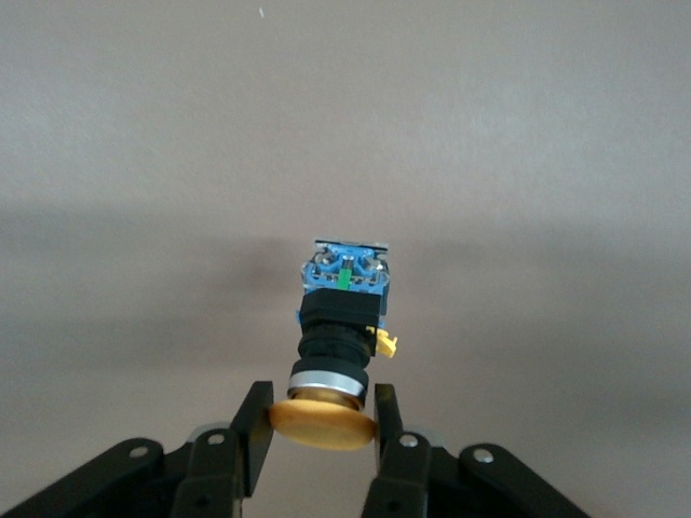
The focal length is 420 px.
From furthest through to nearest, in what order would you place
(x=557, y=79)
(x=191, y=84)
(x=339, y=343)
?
1. (x=557, y=79)
2. (x=191, y=84)
3. (x=339, y=343)

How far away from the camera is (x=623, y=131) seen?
30.2 centimetres

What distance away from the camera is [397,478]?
9.4 centimetres

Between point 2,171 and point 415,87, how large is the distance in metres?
0.27

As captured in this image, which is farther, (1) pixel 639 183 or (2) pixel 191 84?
(1) pixel 639 183

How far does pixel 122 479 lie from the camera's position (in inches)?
3.86

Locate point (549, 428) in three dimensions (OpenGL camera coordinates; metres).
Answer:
(0.166, -0.137, -0.345)

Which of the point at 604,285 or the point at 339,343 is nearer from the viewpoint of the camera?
the point at 339,343

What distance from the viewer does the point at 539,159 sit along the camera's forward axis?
0.30 meters

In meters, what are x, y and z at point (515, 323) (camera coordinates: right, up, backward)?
(0.129, -0.046, -0.322)

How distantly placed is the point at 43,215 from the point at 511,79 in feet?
1.05

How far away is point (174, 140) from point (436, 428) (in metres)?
0.28

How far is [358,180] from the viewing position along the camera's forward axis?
0.937 ft

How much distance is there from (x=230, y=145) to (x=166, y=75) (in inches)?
2.20

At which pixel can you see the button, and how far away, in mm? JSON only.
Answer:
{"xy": [340, 324], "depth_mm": 157}

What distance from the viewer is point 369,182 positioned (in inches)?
11.29

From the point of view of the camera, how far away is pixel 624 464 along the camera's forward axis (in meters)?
0.36

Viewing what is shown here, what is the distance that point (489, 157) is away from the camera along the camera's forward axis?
0.29 meters
